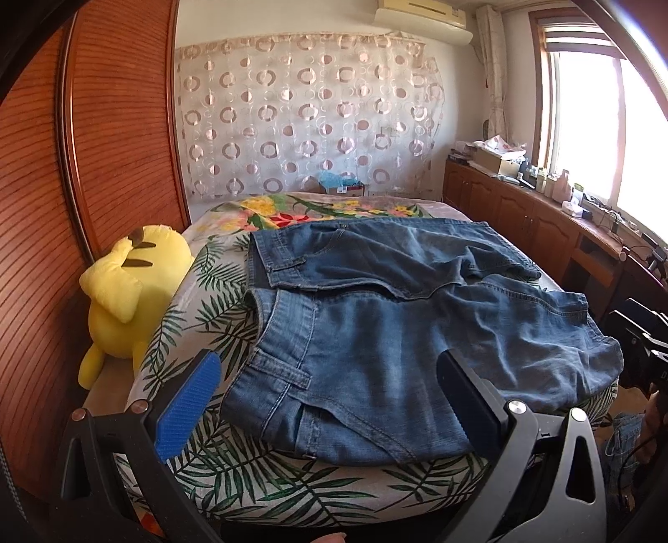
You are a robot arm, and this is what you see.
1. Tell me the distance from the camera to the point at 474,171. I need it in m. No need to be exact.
1.6
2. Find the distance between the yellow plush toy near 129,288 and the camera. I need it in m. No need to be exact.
0.4
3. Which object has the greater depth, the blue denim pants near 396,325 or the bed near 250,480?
blue denim pants
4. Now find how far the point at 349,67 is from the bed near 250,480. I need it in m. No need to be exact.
2.3
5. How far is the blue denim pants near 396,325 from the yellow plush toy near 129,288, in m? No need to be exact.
0.5
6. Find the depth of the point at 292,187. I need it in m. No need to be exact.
2.0
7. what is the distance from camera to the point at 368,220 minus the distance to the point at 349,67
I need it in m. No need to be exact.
-1.0
